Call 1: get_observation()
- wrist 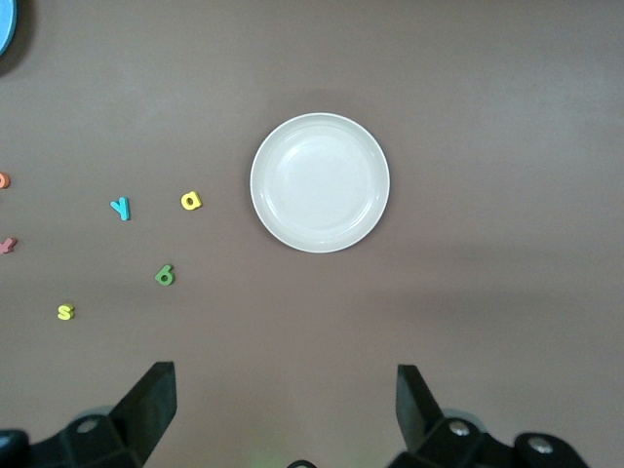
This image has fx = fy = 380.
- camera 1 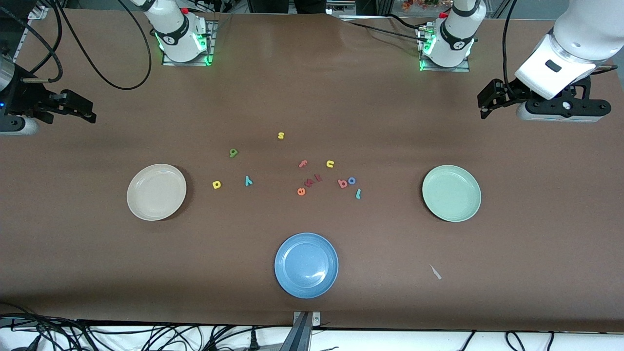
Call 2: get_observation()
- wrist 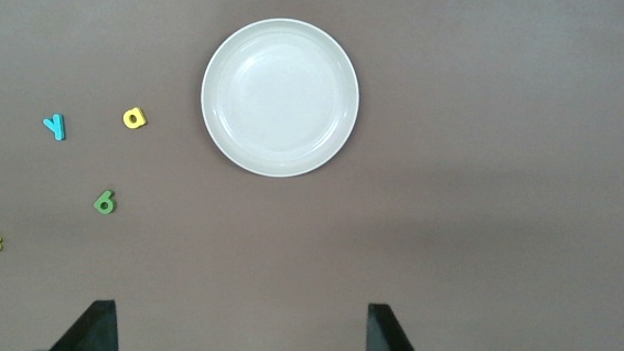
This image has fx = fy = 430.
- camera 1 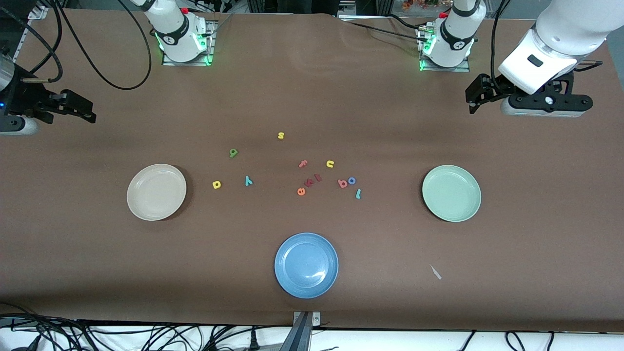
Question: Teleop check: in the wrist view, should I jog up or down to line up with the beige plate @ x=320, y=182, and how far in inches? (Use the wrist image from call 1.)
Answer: Up 3.6 inches

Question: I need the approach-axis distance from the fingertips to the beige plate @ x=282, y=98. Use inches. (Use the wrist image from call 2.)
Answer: About 16.0 inches

